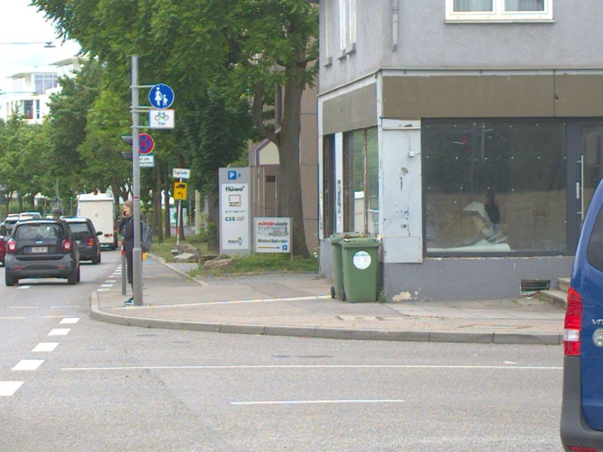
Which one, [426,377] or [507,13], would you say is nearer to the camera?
[426,377]

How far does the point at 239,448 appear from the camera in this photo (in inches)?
529

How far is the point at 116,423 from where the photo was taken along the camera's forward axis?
49.1 ft

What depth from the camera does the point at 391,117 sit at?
3269 centimetres

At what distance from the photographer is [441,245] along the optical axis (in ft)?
103

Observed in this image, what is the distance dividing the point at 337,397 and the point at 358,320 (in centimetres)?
929

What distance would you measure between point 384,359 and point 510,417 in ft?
17.7

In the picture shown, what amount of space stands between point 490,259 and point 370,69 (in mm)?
5914

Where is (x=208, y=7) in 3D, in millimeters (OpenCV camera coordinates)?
(-2149, -5007, 46039)

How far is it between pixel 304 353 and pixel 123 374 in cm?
354

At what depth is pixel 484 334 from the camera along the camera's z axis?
2425 cm

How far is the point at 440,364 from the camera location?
69.3 ft

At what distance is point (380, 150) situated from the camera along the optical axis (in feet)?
114

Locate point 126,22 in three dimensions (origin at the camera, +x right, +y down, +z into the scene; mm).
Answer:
(-4196, -4838, 47751)

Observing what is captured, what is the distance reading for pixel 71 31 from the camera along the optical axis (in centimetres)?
5028

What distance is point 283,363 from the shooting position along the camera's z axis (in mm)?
21161

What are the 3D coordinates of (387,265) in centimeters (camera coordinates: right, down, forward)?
(135, 61, 3122)

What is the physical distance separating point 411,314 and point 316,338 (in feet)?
10.8

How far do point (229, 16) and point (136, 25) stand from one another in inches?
118
